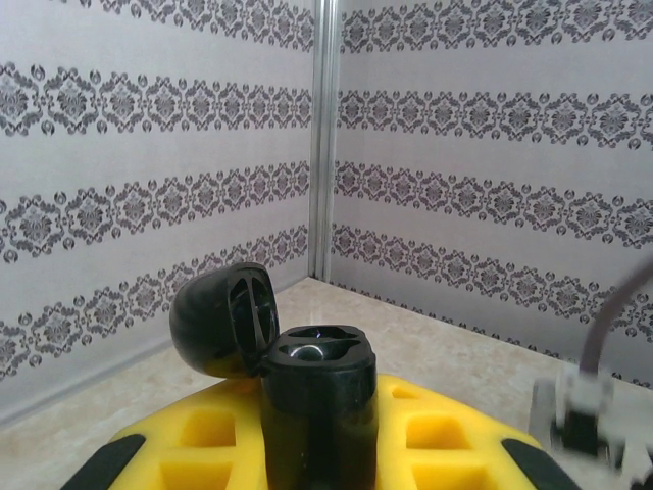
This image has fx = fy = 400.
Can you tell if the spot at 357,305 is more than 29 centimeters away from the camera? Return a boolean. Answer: true
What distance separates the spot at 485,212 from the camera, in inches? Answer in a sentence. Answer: The spot at 485,212 has a depth from the camera of 26.4 inches.
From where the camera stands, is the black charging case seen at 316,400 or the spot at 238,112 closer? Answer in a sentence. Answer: Out of the black charging case seen at 316,400 and the spot at 238,112, closest to the camera is the black charging case seen at 316,400.
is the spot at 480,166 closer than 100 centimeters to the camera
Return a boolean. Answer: true
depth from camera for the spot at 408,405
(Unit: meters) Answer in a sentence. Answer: The camera sees the spot at 408,405 at a depth of 0.072 meters.
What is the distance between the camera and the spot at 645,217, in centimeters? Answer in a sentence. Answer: Seen from the camera, the spot at 645,217 lies at a depth of 54.4 centimeters.
